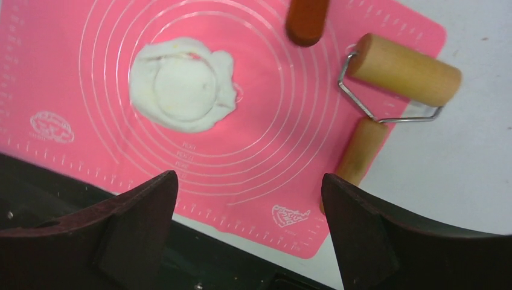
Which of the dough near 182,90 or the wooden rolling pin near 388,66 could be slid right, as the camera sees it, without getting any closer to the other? The wooden rolling pin.
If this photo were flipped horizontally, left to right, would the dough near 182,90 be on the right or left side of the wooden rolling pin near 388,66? Right.
